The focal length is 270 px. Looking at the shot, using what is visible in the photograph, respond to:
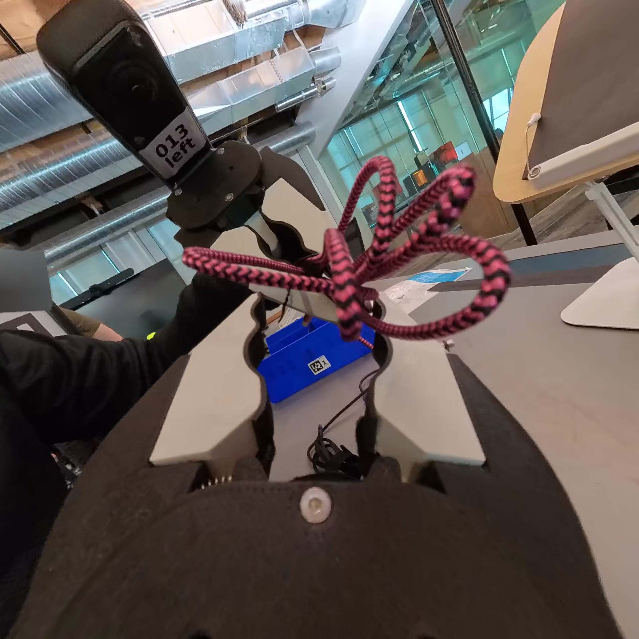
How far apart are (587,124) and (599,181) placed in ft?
0.185

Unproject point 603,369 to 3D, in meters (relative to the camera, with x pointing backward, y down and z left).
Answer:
(-0.249, 0.046, -0.264)

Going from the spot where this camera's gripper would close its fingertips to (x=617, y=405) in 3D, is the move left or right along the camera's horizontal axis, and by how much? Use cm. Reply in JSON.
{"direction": "right", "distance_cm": 23.9}

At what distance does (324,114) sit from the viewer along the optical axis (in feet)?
13.917

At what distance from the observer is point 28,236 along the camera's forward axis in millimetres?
3740

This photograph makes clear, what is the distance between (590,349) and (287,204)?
1.095 feet

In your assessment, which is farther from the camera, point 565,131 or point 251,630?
point 565,131

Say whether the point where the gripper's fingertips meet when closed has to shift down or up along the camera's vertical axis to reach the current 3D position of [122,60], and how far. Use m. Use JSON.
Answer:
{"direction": "up", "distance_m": 0.099}

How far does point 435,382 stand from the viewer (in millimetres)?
80

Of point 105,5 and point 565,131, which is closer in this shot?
point 105,5

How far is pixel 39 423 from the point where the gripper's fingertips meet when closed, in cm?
37.8

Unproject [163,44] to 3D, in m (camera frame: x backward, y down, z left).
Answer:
(-2.113, -2.171, 1.229)

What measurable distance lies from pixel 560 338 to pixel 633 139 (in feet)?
0.634

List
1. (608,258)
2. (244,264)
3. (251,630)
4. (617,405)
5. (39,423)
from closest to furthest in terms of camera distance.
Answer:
(251,630)
(244,264)
(617,405)
(39,423)
(608,258)

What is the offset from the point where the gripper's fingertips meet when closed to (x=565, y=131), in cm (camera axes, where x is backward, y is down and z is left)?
(-13.2, -18.4, -26.0)

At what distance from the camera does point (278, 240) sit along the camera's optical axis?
18.8cm

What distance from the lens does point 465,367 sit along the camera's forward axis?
8.6 centimetres

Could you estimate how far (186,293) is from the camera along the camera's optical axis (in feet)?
1.032

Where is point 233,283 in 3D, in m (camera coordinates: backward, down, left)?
(-0.256, -0.035, 0.083)

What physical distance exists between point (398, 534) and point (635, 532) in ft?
0.706

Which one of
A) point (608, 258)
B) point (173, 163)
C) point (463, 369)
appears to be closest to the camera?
point (463, 369)

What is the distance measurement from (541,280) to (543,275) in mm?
16

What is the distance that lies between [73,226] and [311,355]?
519.8cm

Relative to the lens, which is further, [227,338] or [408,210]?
[227,338]

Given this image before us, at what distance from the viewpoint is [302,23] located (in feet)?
8.464

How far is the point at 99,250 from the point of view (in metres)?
4.324

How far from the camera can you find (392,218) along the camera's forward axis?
0.192 feet
